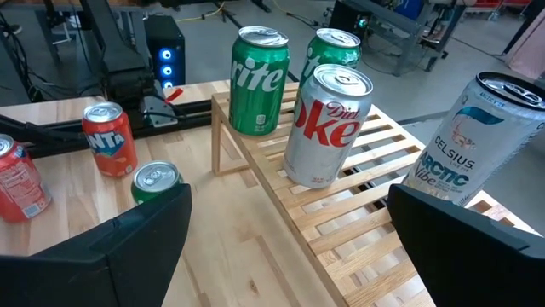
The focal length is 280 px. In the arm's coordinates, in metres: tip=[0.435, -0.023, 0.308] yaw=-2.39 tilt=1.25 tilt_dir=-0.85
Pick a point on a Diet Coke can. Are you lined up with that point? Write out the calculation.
Diet Coke can: at (334, 103)
Where the gripper would land if it went straight down: below the image
Offset right in the image: about 0.046 m
Offset up in the image: about 0.132 m
Image right, in the arm's axes = (cos(yaw), sin(yaw)) = (cos(-2.39), sin(-2.39)) = (-0.731, -0.683)
Image up, in the arm's axes = (-sin(yaw), cos(yaw)) = (0.683, -0.731)
Move = offset right * image right + offset up * image up = 0.046 * (-0.731, -0.683) + 0.132 * (0.683, -0.731) = (0.057, -0.128) m
Goal = tip + move = (0.435, -0.023) + (0.057, -0.128) = (0.492, -0.151) m
Length of the move = sqrt(0.057^2 + (-0.128)^2) = 0.140 m
Lined up (within 0.02 m)? 0.140 >= 0.02, so no
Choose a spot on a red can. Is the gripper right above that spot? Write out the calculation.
Red can: at (106, 126)
Where the gripper would land if it went straight down: below the image
Offset right in the image: about -0.243 m
Offset up in the image: about 0.273 m
Image right, in the arm's axes = (cos(yaw), sin(yaw)) = (cos(-2.39), sin(-2.39)) = (-0.731, -0.683)
Image up, in the arm's axes = (-sin(yaw), cos(yaw)) = (0.683, -0.731)
Move = offset right * image right + offset up * image up = -0.243 * (-0.731, -0.683) + 0.273 * (0.683, -0.731) = (0.364, -0.034) m
Goal = tip + move = (0.435, -0.023) + (0.364, -0.034) = (0.799, -0.057) m
Length of the move = sqrt(0.364^2 + (-0.034)^2) = 0.366 m
Lined up (within 0.02 m)? 0.366 >= 0.02, so no
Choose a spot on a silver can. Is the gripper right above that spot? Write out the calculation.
Silver can: at (492, 122)
Where the gripper would land if it went straight down: below the image
Offset right in the image: about 0.150 m
Offset up in the image: about 0.091 m
Image right, in the arm's axes = (cos(yaw), sin(yaw)) = (cos(-2.39), sin(-2.39)) = (-0.731, -0.683)
Image up, in the arm's axes = (-sin(yaw), cos(yaw)) = (0.683, -0.731)
Move = offset right * image right + offset up * image up = 0.150 * (-0.731, -0.683) + 0.091 * (0.683, -0.731) = (-0.047, -0.169) m
Goal = tip + move = (0.435, -0.023) + (-0.047, -0.169) = (0.388, -0.192) m
Length of the move = sqrt((-0.047)^2 + (-0.169)^2) = 0.175 m
Lined up (within 0.02 m)? 0.175 >= 0.02, so no
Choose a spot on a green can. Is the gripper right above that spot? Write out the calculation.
Green can: at (260, 65)
Where the gripper would land if it went straight down: below the image
Offset right in the image: about -0.018 m
Offset up in the image: about 0.200 m
Image right, in the arm's axes = (cos(yaw), sin(yaw)) = (cos(-2.39), sin(-2.39)) = (-0.731, -0.683)
Image up, in the arm's axes = (-sin(yaw), cos(yaw)) = (0.683, -0.731)
Move = offset right * image right + offset up * image up = -0.018 * (-0.731, -0.683) + 0.200 * (0.683, -0.731) = (0.150, -0.134) m
Goal = tip + move = (0.435, -0.023) + (0.150, -0.134) = (0.585, -0.157) m
Length of the move = sqrt(0.150^2 + (-0.134)^2) = 0.201 m
Lined up (within 0.02 m)? 0.201 >= 0.02, so no
